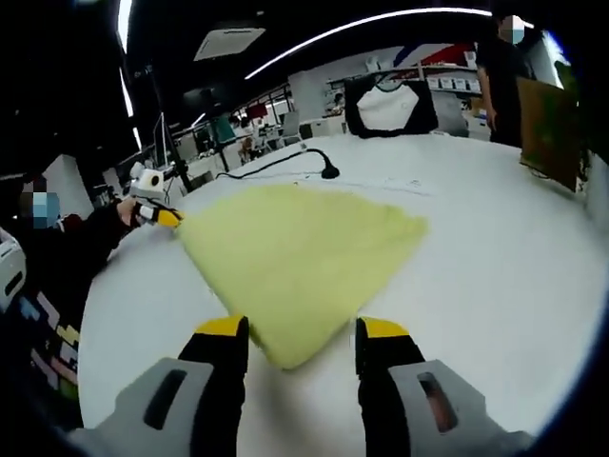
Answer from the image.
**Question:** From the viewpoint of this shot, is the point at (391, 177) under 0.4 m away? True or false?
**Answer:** true

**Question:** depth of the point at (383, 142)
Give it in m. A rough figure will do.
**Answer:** 0.60

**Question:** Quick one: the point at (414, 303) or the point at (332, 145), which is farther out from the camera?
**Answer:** point at (332, 145)

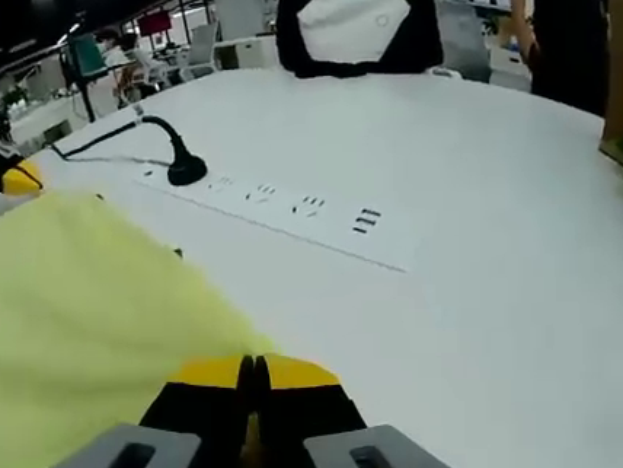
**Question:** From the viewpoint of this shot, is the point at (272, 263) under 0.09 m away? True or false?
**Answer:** false

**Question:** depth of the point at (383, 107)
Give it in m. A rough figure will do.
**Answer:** 0.39

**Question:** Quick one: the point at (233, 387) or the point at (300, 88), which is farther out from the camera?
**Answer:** point at (300, 88)

